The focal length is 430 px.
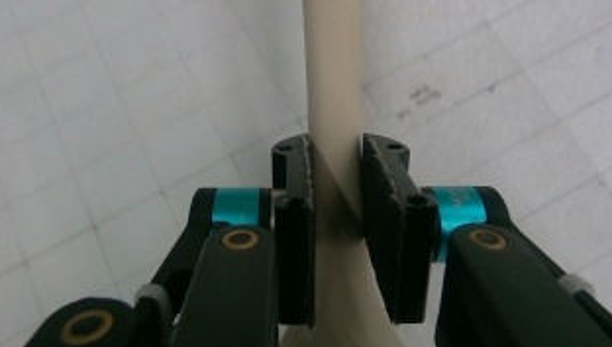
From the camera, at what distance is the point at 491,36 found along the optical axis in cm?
14.1

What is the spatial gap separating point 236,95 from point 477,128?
78 mm

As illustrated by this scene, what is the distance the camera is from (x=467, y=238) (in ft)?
0.221

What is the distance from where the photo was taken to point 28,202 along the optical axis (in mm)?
134

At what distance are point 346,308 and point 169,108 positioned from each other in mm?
86

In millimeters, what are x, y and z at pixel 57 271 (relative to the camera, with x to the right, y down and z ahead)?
(-76, 30, 129)

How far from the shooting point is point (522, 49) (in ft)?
0.458

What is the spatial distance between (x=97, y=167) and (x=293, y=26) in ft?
0.264

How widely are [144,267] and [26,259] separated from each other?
3.8cm

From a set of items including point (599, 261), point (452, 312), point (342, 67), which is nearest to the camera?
point (452, 312)

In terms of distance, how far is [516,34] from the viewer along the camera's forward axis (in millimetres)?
141

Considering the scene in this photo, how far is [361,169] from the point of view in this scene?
10.1cm

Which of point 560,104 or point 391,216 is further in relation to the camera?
point 560,104

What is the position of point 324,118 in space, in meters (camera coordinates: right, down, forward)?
(0.004, -0.013, 0.099)

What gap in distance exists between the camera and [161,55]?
0.473 ft

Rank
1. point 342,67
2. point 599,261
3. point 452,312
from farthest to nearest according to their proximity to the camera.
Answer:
point 599,261
point 342,67
point 452,312

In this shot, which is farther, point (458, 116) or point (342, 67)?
point (458, 116)

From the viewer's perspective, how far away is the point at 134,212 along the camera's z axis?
133 mm

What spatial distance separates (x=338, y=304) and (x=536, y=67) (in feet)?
0.331

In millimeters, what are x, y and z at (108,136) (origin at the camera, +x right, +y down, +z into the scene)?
(-65, -12, 138)

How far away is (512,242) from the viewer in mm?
67

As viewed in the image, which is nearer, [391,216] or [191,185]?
[391,216]

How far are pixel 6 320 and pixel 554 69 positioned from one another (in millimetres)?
187
